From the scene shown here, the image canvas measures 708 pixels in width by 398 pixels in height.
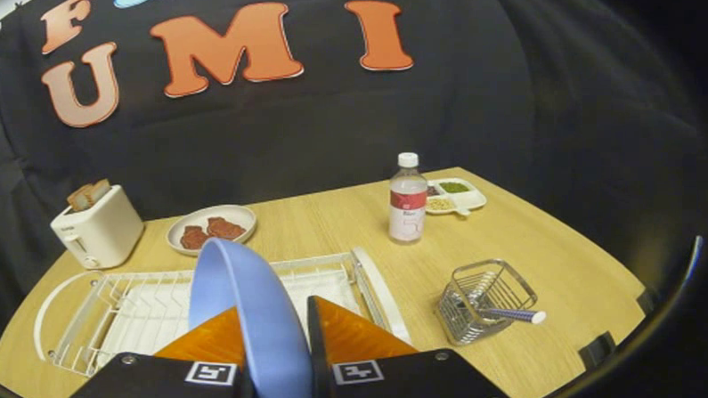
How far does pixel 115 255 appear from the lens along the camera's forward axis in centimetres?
40.5

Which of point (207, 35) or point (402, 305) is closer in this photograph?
point (402, 305)

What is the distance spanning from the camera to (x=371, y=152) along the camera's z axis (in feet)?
2.496

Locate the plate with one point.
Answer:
(256, 330)

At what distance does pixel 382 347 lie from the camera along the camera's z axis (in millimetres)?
95

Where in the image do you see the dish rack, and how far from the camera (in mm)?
(117,308), 314 mm

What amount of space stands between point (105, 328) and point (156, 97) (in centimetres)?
58.4

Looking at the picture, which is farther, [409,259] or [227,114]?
[227,114]

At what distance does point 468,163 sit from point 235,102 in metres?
0.704

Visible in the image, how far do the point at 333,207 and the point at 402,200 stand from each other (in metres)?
0.242

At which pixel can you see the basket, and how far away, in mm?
(483, 299), 332 mm

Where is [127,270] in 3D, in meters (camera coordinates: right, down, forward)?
(-0.413, 0.160, 0.411)

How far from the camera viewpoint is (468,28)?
684 millimetres

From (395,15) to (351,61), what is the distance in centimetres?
21.0

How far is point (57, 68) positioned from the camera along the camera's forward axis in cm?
37.6

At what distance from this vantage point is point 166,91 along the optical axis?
528mm

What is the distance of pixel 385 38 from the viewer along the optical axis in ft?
2.088

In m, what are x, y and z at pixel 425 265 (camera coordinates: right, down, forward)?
(0.117, 0.117, 0.441)

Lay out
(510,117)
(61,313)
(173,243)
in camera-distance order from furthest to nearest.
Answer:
1. (510,117)
2. (173,243)
3. (61,313)

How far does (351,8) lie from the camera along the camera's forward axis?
56.9 cm
